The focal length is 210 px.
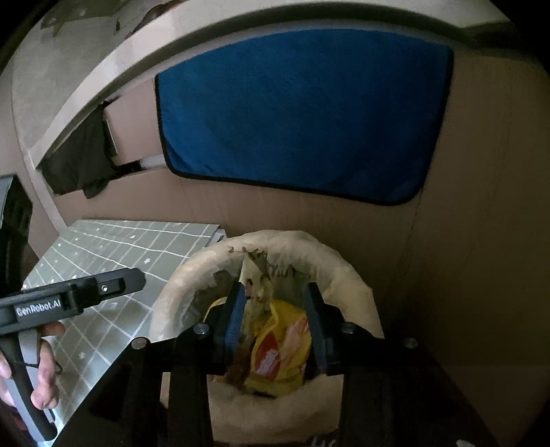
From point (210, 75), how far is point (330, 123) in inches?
6.15

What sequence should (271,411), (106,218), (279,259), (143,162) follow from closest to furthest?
1. (271,411)
2. (279,259)
3. (143,162)
4. (106,218)

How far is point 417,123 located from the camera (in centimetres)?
17.0

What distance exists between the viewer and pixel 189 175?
29.6cm

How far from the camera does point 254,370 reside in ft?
0.601

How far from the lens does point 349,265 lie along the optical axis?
0.220 meters

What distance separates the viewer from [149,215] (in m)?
0.400

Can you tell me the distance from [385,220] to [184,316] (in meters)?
0.287

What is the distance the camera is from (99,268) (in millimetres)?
304

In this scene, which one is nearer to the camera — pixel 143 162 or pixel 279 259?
pixel 279 259

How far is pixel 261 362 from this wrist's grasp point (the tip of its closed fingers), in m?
0.117

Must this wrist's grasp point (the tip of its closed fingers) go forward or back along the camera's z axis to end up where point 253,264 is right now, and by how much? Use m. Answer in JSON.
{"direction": "forward", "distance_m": 0.116}

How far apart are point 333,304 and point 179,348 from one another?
6.83 inches

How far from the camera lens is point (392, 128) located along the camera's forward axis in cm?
18.5

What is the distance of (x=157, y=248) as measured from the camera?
327 millimetres

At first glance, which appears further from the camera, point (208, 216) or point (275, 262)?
point (208, 216)

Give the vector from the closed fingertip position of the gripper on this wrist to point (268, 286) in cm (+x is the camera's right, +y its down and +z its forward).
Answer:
(-0.7, 2.9, 13.0)

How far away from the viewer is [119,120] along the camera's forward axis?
263 millimetres

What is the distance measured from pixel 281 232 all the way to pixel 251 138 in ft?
0.413

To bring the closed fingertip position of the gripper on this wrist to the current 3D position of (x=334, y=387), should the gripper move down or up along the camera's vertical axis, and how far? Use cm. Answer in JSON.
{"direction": "down", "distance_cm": 8.2}

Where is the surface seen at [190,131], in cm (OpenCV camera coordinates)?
(-11.3, -13.9, 24.8)

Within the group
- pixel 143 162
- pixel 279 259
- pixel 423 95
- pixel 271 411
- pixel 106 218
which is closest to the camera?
pixel 271 411

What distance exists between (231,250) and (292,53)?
0.808ft

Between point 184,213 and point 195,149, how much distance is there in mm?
141

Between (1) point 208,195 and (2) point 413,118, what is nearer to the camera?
(2) point 413,118

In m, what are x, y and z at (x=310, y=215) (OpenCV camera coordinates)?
(0.053, -0.026, 0.298)

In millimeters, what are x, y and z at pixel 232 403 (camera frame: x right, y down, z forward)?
(-33, 133, 123)
